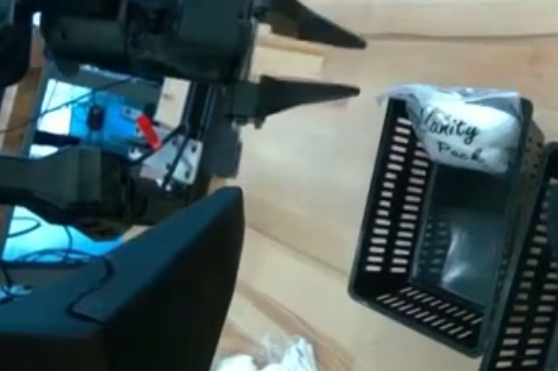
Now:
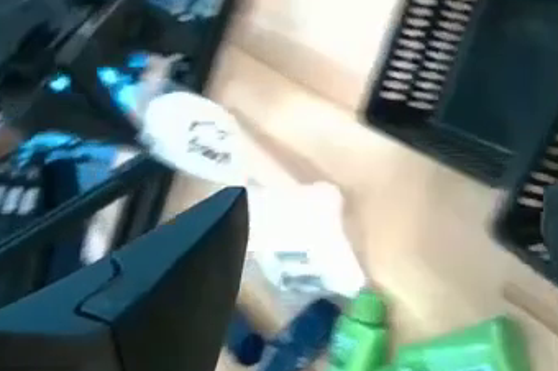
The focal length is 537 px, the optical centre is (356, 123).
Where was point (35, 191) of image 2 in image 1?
hidden
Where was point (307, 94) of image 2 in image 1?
[291, 254]
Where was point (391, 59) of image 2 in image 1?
[370, 237]
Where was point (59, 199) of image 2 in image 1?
hidden
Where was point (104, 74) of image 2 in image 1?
hidden
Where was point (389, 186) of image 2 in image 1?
[379, 341]
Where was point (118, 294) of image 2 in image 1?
on the gripper
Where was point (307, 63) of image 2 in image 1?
[287, 225]
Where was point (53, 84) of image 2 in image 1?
hidden
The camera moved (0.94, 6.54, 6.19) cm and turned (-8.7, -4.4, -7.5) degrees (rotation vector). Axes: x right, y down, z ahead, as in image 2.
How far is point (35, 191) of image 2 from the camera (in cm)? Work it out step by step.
Match in image 1: hidden, so can't triangulate
Depth by eye ≈ 162.2 cm
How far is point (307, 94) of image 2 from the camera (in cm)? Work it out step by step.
Match in image 1: (291, 254)
Lens distortion: small
With the camera's turn undone = (291, 254) rotated by (8.7, 4.4, 7.5) degrees = (323, 163)
Shift in y = 163 - 94 = 69 px
Pixels from centre = 163 - 123 = 40 px
Depth = (focal length * move down - pixels from centre * move ahead) / shift = (537 * 6.54 - 40 * 6.19) / 69 = (3511.98 - 247.6) / 69 = 3264.38 / 69 = 47.3 cm
